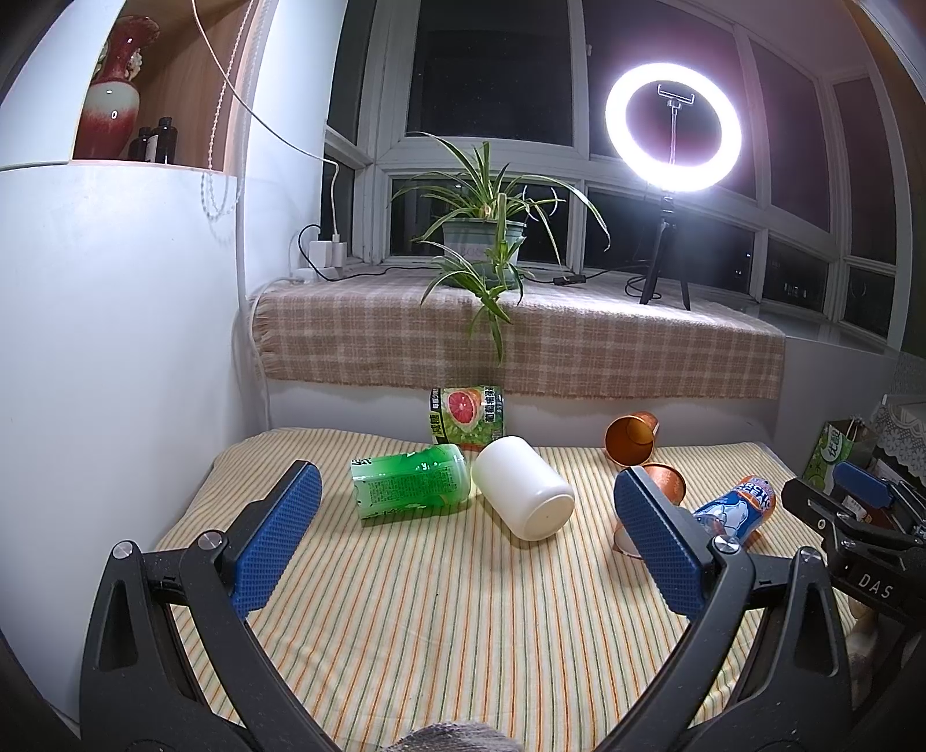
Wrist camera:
<question>Find the distance between the striped cloth at (397, 625) and the camera. Report lengths in cm. Roughly is fine.</question>
<answer>22 cm</answer>
<question>Seen from the camera, which is farther off, the watermelon-print can at (467, 416) or the green bottle at (426, 479)?</question>
<answer>the watermelon-print can</answer>
<question>Measure the width of the watermelon-print can at (467, 416) from the image. Report lengths in cm. Roughly is fine.</question>
<answer>9 cm</answer>
<question>Straight-line distance, the striped cloth at (397, 625) to the watermelon-print can at (467, 416) in cm? Roughly is fine.</question>
<answer>27 cm</answer>
